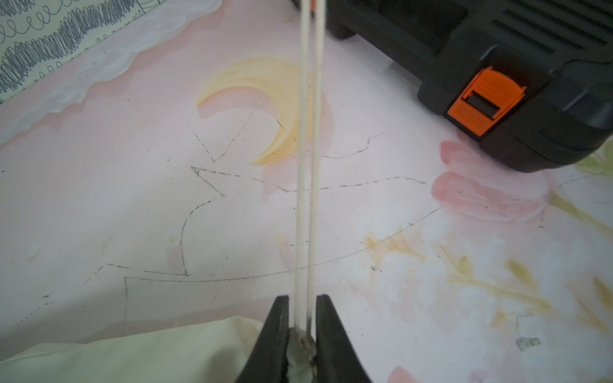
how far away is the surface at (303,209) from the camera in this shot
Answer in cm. 20.3 centimetres
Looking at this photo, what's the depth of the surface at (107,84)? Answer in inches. 11.1 inches
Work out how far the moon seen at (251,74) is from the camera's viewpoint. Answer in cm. 27.3 centimetres
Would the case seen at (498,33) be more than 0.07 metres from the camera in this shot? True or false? true
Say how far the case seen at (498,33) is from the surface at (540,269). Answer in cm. 17.9 centimetres
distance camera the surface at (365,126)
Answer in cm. 23.3 centimetres
